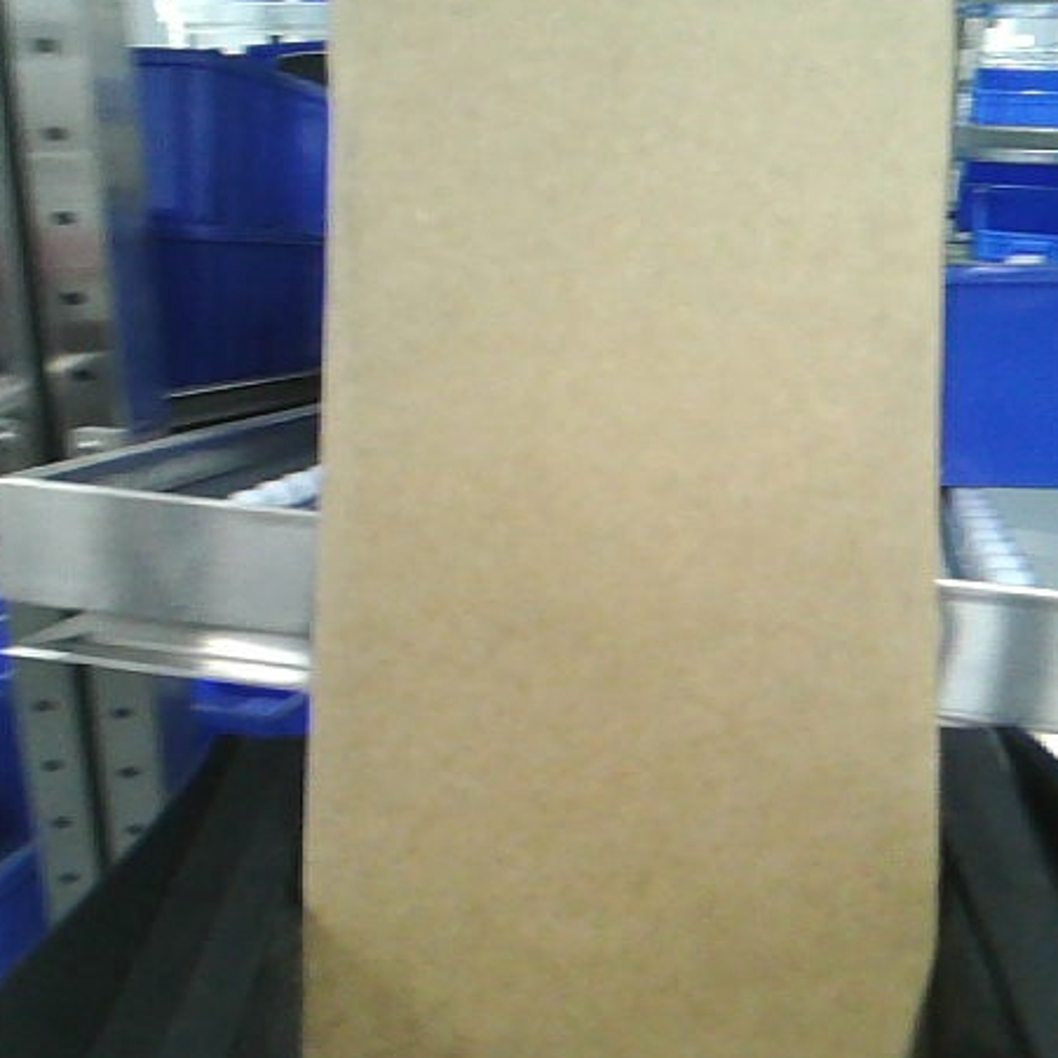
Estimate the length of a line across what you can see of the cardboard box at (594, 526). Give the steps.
Real size ≈ 4.6 cm
Opposite edges: (321, 521), (936, 534)
Size in pixels = √((936 - 321)² + (534 - 521)²) = 615 px
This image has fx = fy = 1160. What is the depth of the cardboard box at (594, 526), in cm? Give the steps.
Distance = focal length × real size / size in pixels = 1160 × 4.6 / 615 = 8.7 cm
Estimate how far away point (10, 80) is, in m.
0.696
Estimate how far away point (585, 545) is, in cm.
8.7
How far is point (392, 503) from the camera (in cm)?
8.7
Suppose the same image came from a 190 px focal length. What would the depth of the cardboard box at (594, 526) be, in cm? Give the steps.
Distance = focal length × real size / size in pixels = 190 × 4.6 / 615 = 1.4 cm
